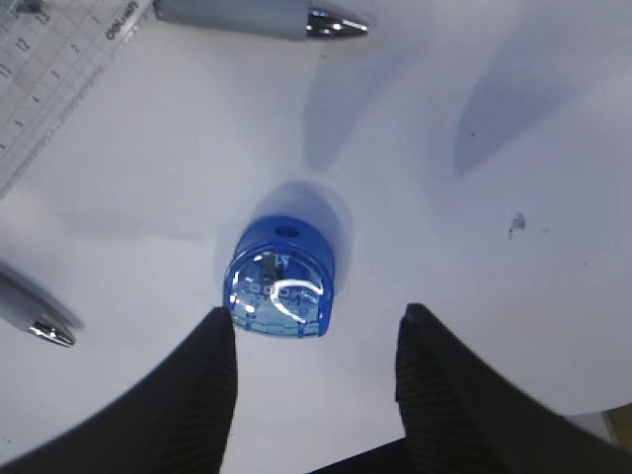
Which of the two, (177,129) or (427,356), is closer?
(427,356)

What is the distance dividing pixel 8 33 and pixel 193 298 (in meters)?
0.10

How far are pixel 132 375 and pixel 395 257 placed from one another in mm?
120

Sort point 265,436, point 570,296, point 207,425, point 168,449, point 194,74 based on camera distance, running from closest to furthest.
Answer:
1. point 168,449
2. point 207,425
3. point 194,74
4. point 570,296
5. point 265,436

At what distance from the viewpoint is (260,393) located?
0.20 metres

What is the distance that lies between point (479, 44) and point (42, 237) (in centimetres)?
15.6

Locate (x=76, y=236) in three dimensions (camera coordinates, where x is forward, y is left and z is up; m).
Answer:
(0.171, 0.084, -0.006)

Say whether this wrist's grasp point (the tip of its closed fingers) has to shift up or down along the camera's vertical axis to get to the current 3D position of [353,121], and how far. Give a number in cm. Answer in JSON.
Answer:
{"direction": "up", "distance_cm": 5.5}

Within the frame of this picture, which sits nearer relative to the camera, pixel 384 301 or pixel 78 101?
pixel 78 101

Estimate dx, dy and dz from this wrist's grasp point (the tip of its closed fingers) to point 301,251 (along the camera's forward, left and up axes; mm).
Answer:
(28, 4, 15)

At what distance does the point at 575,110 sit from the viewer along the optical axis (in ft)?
0.47

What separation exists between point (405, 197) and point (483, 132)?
31mm

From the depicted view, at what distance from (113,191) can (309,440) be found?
0.14m

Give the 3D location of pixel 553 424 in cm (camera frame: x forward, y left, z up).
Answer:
(7.1, -3.4, -3.0)

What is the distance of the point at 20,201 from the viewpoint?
0.17 m

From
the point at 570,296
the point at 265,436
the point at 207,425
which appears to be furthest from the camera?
the point at 265,436

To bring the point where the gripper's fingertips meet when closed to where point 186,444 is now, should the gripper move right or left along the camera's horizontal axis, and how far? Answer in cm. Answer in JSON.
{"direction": "left", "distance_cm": 2.0}

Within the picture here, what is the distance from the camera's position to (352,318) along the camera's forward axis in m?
0.18

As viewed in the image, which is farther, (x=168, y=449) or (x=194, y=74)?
(x=194, y=74)

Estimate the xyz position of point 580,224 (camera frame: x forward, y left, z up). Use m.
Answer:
(0.159, -0.085, -0.002)

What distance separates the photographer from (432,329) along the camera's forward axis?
0.10 m

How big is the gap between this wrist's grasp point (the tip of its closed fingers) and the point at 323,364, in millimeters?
79

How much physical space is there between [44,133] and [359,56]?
10.0 cm

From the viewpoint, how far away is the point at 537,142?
0.15 metres

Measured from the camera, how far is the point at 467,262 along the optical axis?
167mm

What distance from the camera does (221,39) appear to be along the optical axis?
0.450ft

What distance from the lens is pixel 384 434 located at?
20.9 centimetres
